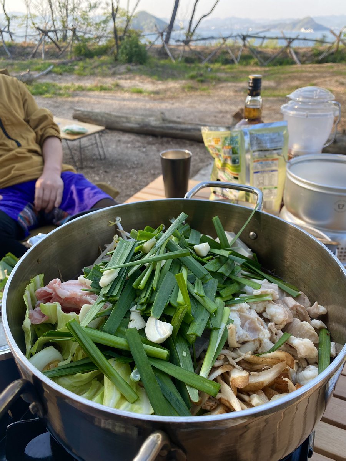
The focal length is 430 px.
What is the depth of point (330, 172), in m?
1.041
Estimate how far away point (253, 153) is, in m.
1.034
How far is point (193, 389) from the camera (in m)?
0.620
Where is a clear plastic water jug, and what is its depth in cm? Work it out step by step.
Location: (310, 119)
Edge pixels: (302, 154), (317, 87)
Apparent span = √((317 - 302)² + (154 - 87)²) = 69 px
Actual span ≈ 19.8 cm
Distance from the camera = focal length × actual span / apparent span = 430 × 19.8 / 69 = 123.4 cm
